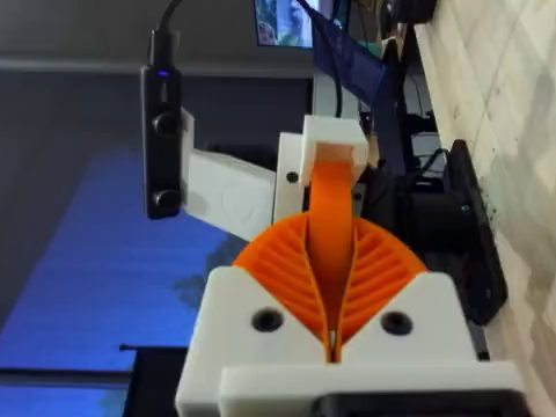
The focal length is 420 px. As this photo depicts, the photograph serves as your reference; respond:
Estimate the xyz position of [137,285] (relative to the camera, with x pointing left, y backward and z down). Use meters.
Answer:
(0.804, -2.541, 0.445)

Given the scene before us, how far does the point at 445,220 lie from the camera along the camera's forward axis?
15.70 inches

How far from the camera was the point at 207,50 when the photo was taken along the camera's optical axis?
11.594 ft

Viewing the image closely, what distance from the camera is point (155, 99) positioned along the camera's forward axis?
0.323 m

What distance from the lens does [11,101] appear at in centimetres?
331.1

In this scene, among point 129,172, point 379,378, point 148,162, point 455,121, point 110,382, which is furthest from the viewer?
point 129,172

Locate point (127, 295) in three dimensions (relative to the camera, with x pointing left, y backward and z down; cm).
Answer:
(84.5, -250.9, 49.7)

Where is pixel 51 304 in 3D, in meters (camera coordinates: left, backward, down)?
(1.256, -2.506, 0.534)

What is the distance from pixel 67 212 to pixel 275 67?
1.953 metres

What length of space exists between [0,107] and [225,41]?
171.3 centimetres

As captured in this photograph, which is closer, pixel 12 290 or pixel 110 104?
pixel 12 290

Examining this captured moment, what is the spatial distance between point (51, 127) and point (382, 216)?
332.5 cm

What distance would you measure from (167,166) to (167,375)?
5.187 ft

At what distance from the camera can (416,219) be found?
40.3 cm

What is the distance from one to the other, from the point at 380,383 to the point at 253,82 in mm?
3702

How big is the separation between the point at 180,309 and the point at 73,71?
2.198m

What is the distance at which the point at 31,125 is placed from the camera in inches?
125.32

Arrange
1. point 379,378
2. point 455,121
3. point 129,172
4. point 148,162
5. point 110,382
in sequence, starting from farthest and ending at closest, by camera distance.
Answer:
point 129,172 → point 110,382 → point 455,121 → point 148,162 → point 379,378

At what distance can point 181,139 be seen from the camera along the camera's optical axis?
33.8 centimetres

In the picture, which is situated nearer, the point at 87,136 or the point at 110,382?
the point at 110,382

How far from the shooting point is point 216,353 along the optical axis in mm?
109

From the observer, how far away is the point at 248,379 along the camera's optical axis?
9.3 centimetres

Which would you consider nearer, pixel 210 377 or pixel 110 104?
pixel 210 377
